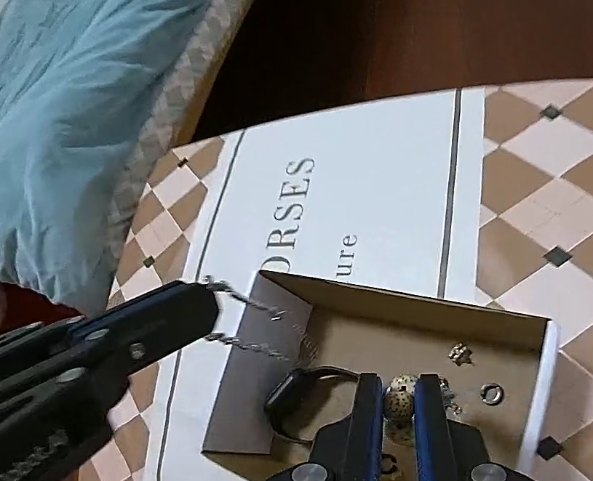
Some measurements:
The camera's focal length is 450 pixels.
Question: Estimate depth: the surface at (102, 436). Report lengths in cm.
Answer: 9.8 centimetres

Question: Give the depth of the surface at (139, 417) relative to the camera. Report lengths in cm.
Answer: 38.1 centimetres

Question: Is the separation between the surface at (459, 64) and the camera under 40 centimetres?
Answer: No

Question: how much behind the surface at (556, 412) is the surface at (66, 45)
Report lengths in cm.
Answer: 57.6 centimetres

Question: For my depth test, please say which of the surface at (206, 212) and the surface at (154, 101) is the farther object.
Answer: The surface at (154, 101)

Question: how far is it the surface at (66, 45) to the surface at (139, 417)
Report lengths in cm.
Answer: 77.2 centimetres

